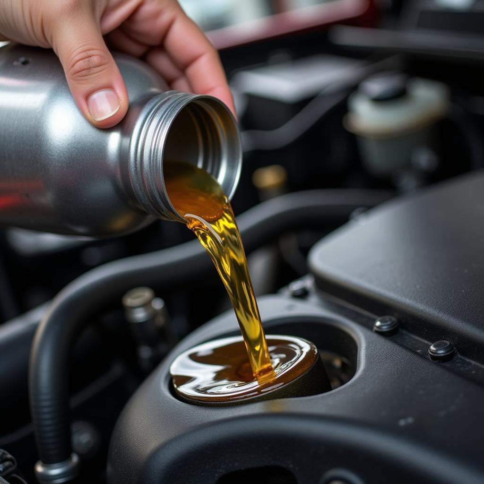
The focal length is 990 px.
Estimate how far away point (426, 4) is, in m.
1.151
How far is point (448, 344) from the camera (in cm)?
61.5
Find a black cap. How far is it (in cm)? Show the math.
Position in the image: (384, 86)
Opposite edges: (358, 90), (406, 82)
Apparent size = √((406 - 358)² + (90 - 82)²) = 49 px
True size ≈ 5.3 cm
Depth = focal length × true size / apparent size = 990 × 5.3 / 49 = 107.1 cm
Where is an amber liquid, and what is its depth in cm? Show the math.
Position in the image: (220, 248)
Opposite edges: (183, 163), (270, 372)
Apparent size = √((270 - 183)² + (372 - 163)²) = 226 px
True size ≈ 15.1 cm
Depth = focal length × true size / apparent size = 990 × 15.1 / 226 = 66.1 cm
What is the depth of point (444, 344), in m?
0.617
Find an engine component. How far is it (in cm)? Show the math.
Position in the image: (394, 119)
Opposite edges: (362, 159), (427, 79)
Apparent size = √((427 - 362)² + (159 - 79)²) = 103 px
True size ≈ 11.1 cm
Depth = focal length × true size / apparent size = 990 × 11.1 / 103 = 106.7 cm
